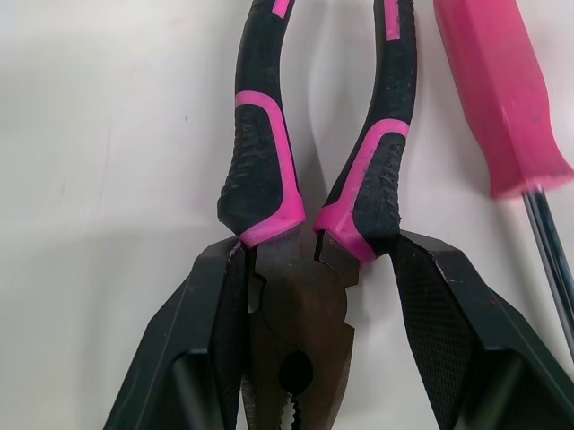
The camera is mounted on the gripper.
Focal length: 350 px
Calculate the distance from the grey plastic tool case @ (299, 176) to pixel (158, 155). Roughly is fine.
Can't see any grey plastic tool case
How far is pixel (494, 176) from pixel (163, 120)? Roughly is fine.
0.10 m
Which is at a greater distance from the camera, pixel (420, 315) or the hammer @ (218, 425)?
Not in view
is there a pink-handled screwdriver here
Yep
